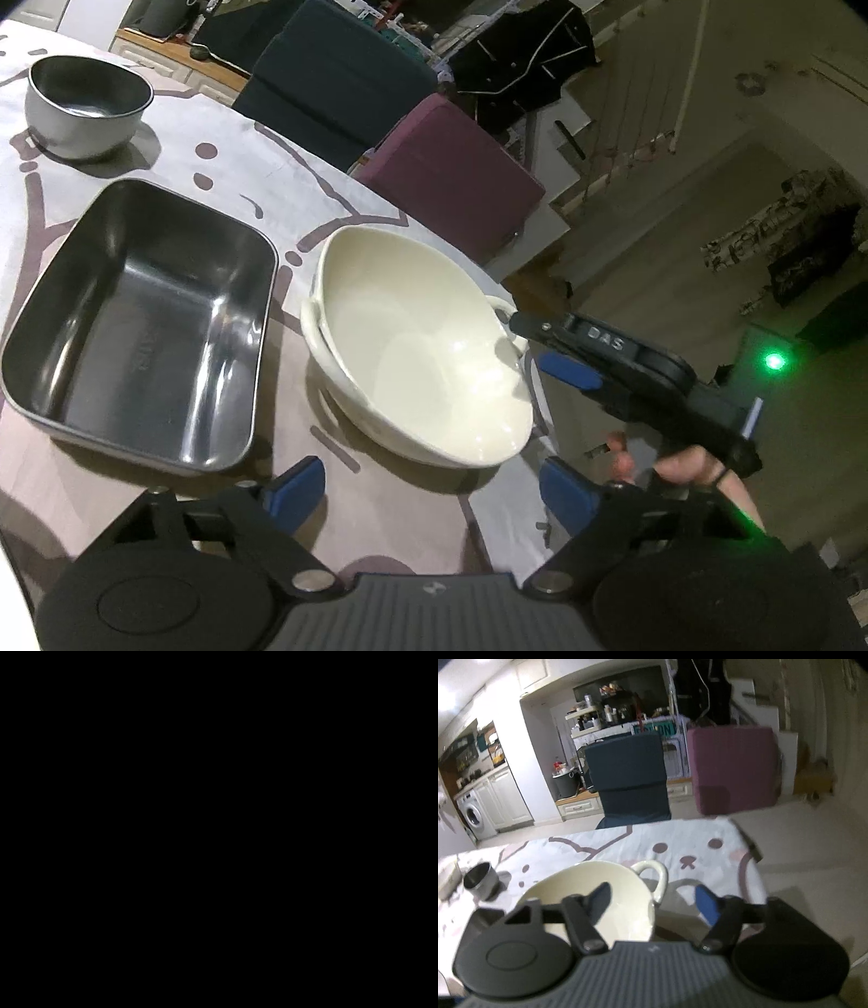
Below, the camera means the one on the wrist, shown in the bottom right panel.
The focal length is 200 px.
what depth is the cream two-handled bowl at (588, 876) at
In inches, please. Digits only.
8.1
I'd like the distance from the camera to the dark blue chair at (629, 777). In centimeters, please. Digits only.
92.3
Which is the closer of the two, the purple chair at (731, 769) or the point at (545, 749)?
purple chair at (731, 769)
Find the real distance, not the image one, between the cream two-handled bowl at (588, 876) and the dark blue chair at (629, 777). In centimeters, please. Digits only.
79.6
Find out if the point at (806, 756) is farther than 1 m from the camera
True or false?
True.
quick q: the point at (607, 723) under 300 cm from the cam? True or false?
True.
